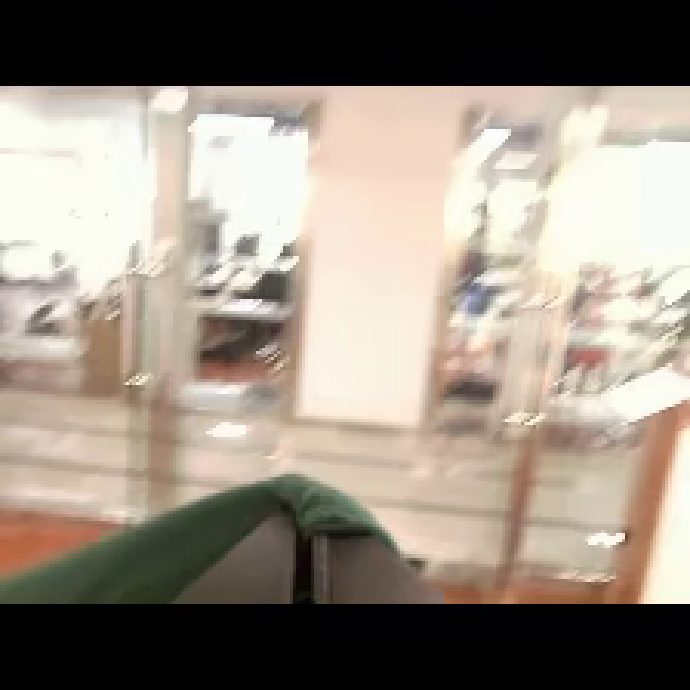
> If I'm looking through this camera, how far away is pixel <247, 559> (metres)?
0.152 metres from the camera.
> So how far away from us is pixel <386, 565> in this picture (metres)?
Around 0.150 metres.
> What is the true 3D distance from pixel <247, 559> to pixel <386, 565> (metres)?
Just about 0.030 metres.
